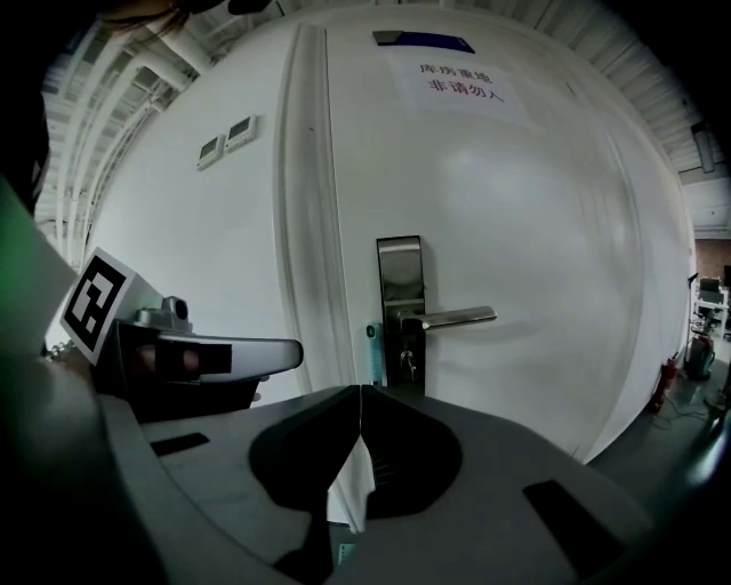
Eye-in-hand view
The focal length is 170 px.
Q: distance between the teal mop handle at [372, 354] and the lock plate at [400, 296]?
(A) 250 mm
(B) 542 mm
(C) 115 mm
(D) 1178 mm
C
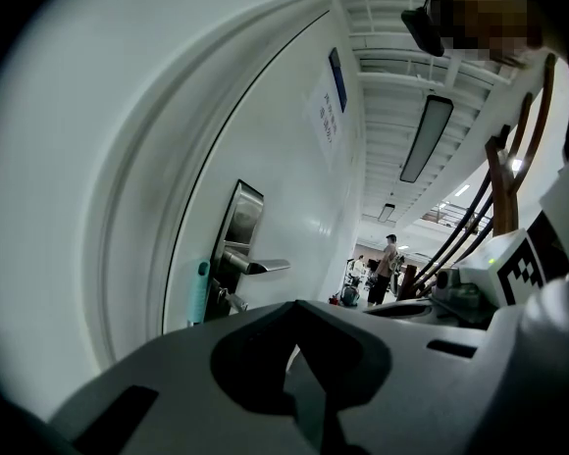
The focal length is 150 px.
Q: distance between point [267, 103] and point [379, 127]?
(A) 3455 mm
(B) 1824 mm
B
